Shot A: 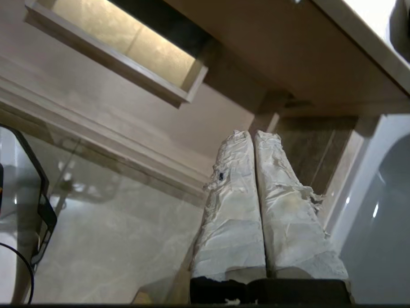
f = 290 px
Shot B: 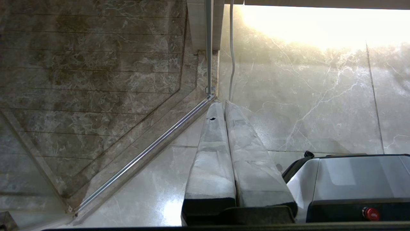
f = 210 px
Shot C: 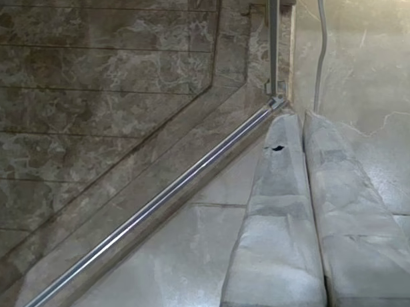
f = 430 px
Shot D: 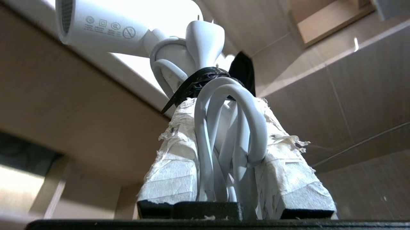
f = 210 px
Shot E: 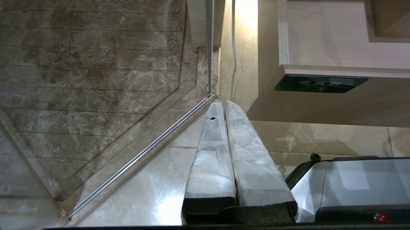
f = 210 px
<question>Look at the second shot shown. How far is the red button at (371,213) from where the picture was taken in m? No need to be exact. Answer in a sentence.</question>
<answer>The red button at (371,213) sits 0.40 meters from the camera.</answer>
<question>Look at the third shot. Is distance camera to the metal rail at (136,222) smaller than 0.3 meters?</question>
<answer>no</answer>
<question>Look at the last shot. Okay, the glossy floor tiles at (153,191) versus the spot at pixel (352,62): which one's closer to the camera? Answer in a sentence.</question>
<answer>Between the glossy floor tiles at (153,191) and the spot at pixel (352,62), the one that comes first in depth is the spot at pixel (352,62).</answer>
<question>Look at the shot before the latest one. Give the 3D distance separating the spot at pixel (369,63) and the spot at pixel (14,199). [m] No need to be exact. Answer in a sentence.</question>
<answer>The estimated distance from the spot at pixel (14,199) to the spot at pixel (369,63) is 1.16 meters.</answer>
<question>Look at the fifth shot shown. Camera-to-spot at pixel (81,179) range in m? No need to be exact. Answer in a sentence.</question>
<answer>The image puts the spot at pixel (81,179) at a depth of 0.62 meters.</answer>
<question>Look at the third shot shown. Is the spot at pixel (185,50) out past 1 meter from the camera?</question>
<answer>no</answer>
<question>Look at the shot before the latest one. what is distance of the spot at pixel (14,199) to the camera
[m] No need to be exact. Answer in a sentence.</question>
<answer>Relative to the camera, the spot at pixel (14,199) sits at a depth of 0.58 meters.</answer>
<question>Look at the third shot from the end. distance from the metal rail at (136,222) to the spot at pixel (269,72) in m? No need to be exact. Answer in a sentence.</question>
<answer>distance from the metal rail at (136,222) to the spot at pixel (269,72) is roughly 0.31 meters</answer>
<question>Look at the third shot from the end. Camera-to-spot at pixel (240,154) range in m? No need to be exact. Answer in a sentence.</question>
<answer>Relative to the camera, the spot at pixel (240,154) sits at a depth of 0.70 meters.</answer>
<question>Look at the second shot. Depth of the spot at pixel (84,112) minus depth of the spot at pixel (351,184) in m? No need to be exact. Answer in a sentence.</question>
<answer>The spot at pixel (84,112) is more remote from the camera than the spot at pixel (351,184) by 0.28 meters.</answer>
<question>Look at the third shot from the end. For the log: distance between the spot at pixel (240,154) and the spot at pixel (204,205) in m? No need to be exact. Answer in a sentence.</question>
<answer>A string stretched from the spot at pixel (240,154) to the spot at pixel (204,205) would measure 0.10 meters.</answer>
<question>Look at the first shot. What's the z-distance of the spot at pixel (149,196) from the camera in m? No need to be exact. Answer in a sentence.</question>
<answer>Along the camera's viewing axis, the spot at pixel (149,196) is 1.13 meters out.</answer>
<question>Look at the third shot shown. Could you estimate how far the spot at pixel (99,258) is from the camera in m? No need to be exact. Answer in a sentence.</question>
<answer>Judging by eye, the spot at pixel (99,258) is 0.66 meters from the camera.</answer>
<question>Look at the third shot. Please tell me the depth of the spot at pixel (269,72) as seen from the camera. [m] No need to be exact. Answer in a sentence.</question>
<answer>The distance from the camera to the spot at pixel (269,72) comes out to 0.70 meters.</answer>
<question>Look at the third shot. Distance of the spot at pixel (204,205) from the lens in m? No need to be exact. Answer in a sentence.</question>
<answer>Along the camera's viewing axis, the spot at pixel (204,205) is 0.69 meters out.</answer>
